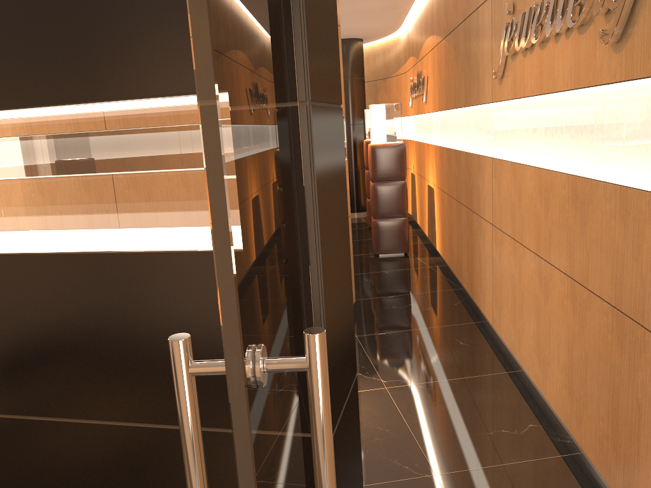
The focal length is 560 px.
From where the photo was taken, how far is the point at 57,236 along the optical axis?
62.3 inches

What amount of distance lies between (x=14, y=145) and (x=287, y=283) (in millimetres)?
1059

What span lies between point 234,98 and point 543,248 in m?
2.96

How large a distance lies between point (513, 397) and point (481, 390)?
0.68 feet

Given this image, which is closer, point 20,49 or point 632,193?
point 20,49

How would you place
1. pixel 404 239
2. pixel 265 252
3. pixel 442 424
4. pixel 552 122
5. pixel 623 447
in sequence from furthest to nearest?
pixel 404 239
pixel 442 424
pixel 552 122
pixel 623 447
pixel 265 252

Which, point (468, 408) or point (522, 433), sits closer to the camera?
point (522, 433)

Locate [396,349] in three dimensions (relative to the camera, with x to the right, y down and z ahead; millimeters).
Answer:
(561, 832, 4459)

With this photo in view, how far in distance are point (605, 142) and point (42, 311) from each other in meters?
2.23

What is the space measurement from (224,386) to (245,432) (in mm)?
1030

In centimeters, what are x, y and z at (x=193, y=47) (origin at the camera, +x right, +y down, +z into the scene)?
(-12, -17, 49)

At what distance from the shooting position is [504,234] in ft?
13.2

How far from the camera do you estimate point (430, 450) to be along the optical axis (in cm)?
306

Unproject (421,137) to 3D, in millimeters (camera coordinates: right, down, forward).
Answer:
(1419, -1579, 8360)

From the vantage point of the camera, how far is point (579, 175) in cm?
267

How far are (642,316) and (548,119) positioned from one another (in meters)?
1.30

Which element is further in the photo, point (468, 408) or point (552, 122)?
point (468, 408)

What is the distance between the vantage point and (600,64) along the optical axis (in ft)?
7.81

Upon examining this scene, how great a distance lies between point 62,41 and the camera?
145cm

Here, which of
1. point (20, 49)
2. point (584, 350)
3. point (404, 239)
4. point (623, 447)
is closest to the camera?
point (20, 49)

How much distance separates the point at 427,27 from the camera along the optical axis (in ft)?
23.4

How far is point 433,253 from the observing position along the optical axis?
24.8 feet

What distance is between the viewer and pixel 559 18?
2690 millimetres
